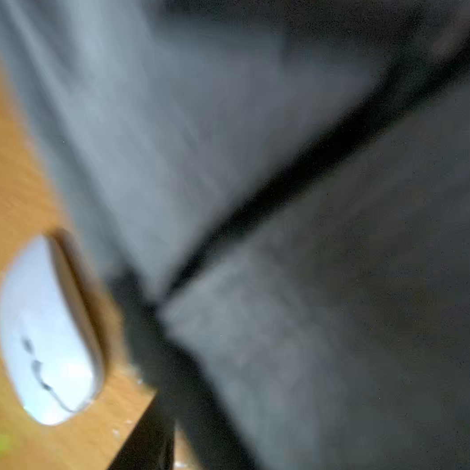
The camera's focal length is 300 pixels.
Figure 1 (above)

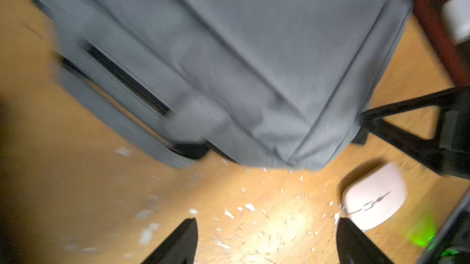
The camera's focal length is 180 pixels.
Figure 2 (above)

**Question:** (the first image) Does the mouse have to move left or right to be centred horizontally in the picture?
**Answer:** right

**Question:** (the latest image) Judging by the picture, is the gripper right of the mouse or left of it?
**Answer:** left

